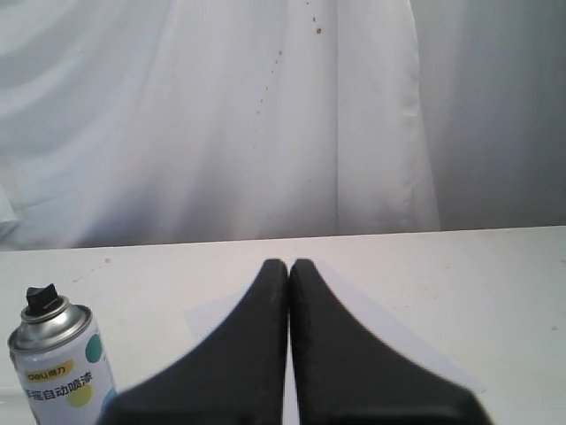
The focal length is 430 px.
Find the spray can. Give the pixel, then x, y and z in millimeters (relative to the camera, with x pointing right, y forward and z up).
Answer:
(57, 359), at (-137, 268, -100)

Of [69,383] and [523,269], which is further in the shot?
[523,269]

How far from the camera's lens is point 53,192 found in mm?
869

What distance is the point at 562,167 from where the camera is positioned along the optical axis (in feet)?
2.41

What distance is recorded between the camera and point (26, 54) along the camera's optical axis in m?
0.79

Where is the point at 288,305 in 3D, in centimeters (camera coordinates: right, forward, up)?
(0.2, 10.0, -2.5)

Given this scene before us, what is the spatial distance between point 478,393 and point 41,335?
342mm

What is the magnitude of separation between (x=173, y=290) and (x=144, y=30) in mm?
444

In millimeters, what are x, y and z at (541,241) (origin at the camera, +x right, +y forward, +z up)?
(357, 606, -64)

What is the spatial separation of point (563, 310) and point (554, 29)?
18.01 inches

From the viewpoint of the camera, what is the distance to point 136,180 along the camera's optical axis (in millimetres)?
827

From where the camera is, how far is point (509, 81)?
2.327ft

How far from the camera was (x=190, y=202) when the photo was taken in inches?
32.58

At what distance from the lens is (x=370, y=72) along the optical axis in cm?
70.6

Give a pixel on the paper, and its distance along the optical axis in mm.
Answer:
[398, 340], 450 mm

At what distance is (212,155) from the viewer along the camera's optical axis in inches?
31.25

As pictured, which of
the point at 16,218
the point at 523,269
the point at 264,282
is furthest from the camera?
the point at 16,218

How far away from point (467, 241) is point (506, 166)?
0.20 m

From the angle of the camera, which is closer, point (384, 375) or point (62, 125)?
point (384, 375)
